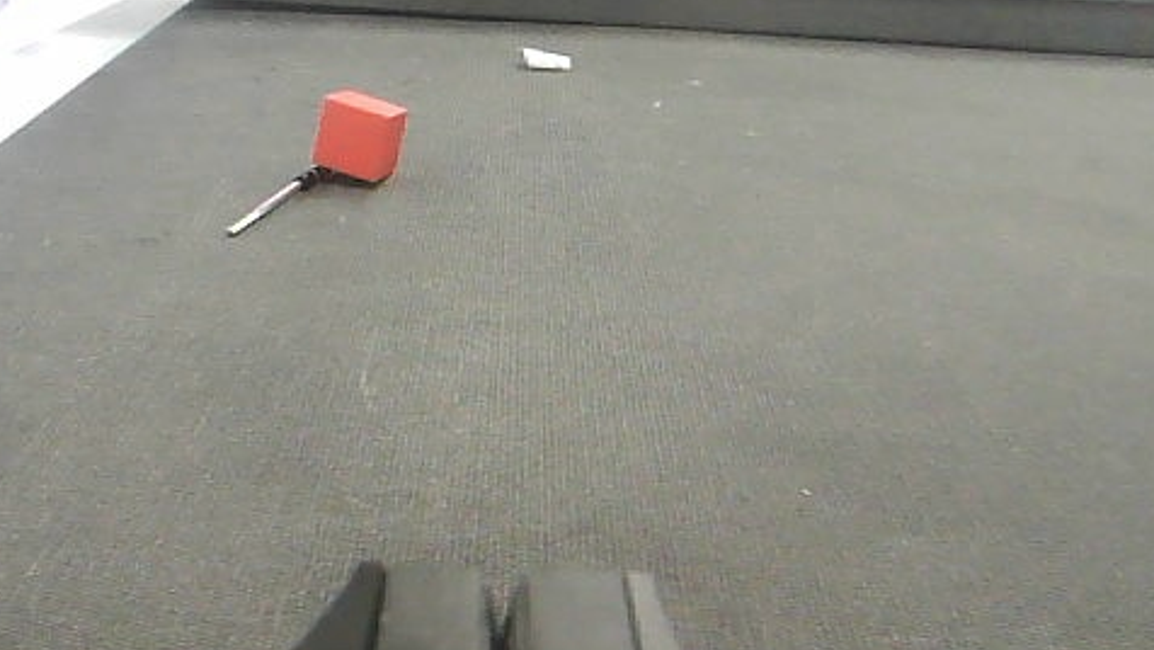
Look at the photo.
To pick up the small red block, how wide is it across?
[a] 6.8 centimetres [b] 4.0 centimetres
Answer:
[b] 4.0 centimetres
Let me know the depth of the small red block.
[a] 84.7 centimetres [b] 59.6 centimetres
Answer:
[b] 59.6 centimetres
